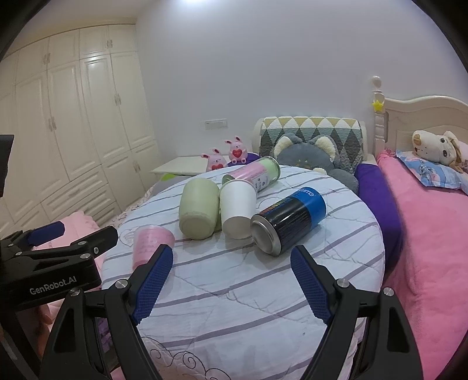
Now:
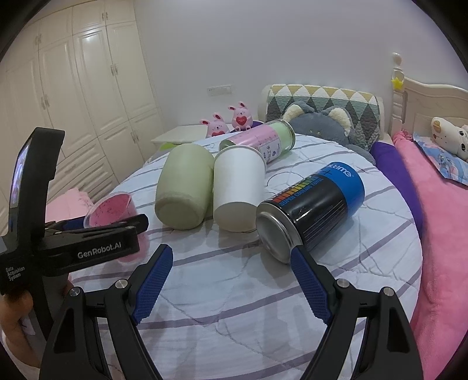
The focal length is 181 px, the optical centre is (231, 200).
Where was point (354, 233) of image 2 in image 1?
[320, 235]
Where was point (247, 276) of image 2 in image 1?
[245, 264]
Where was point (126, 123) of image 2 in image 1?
[128, 152]
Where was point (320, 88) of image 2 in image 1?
[307, 119]
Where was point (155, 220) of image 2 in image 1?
[177, 233]
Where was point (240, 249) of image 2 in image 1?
[241, 249]
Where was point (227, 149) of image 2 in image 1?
[229, 182]
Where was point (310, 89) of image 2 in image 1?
[298, 120]
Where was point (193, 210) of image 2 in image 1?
[208, 223]
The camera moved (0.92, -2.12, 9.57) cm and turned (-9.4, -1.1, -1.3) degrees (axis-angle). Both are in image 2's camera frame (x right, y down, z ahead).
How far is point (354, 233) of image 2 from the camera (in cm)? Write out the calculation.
Same point in image 1: (320, 235)
Lens distortion: too large to triangulate
Estimated depth ≈ 16.6 cm
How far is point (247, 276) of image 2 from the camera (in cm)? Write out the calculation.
Same point in image 1: (245, 264)
Lens distortion: too large to triangulate
Estimated depth ≈ 15.8 cm
